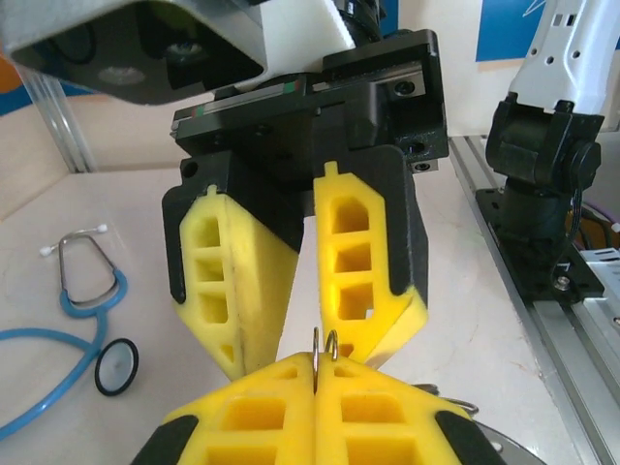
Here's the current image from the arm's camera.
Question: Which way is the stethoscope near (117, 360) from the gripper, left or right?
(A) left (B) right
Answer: (A)

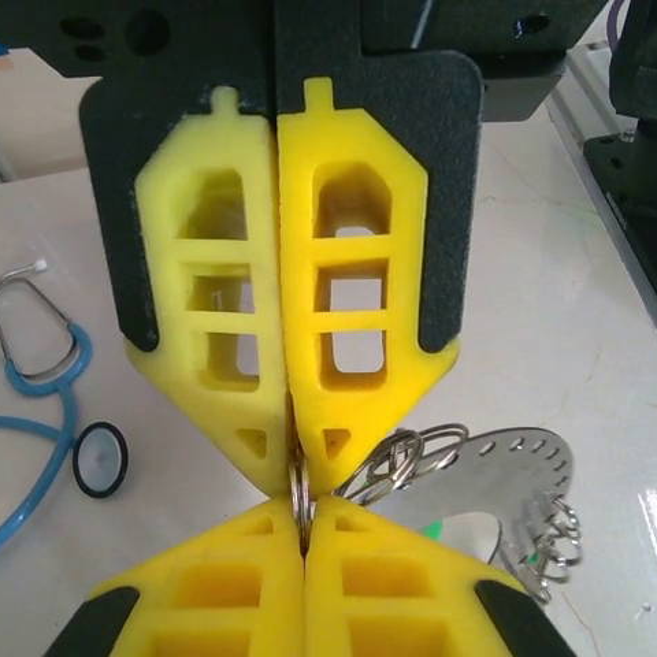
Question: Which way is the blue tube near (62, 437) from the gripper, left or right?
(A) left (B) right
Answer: (A)

